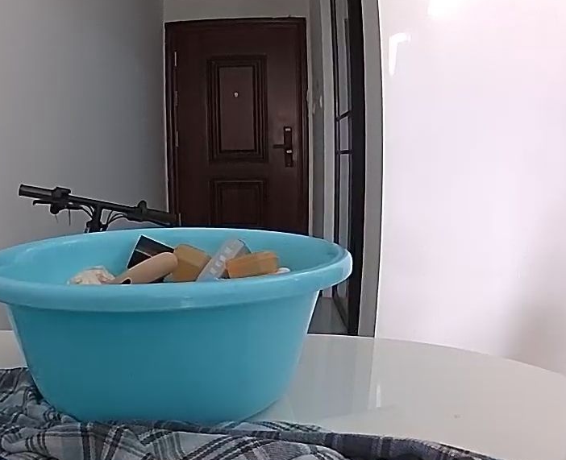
[request] Is pixel [92, 41] nearer to the point the photo was taken from than the worktop at [467, 404]? Return a boolean.
[reply] false
[request] Estimate depth: pixel [304, 248]. Answer in m. No need to be exact. Use a full sentence.
[reply] Relative to the camera, pixel [304, 248] sits at a depth of 0.5 m.
[request] How far off is pixel [338, 385] from the worktop at [467, 404]? Answer in m. No need to be exact. Use a full sentence.
[reply] Measured point to point, the worktop at [467, 404] and pixel [338, 385] are 0.1 m apart.
[request] Estimate the distance that separates pixel [92, 41] and pixel [304, 248]. Answer in m. No need to be exact. Use a full sentence.
[reply] The 3D distance between pixel [92, 41] and pixel [304, 248] comes to 2.4 m.
[request] i need the depth for pixel [223, 142]
Answer in m. No need to be exact. Use a full sentence.
[reply] The estimated depth of pixel [223, 142] from the camera is 4.2 m.
[request] Please report the distance between the lens and pixel [338, 385]. Answer in m. No need to be exact. Use a full sentence.
[reply] Pixel [338, 385] sits 0.4 m from the camera.
[request] Assess if pixel [326, 2] is at a larger distance from the camera than pixel [375, 258]. Return a boolean.
[reply] true
[request] Camera distance of pixel [109, 11]? Answer in m. No need to be exact. Use a full sentence.
[reply] Along the camera's viewing axis, pixel [109, 11] is 2.6 m out.
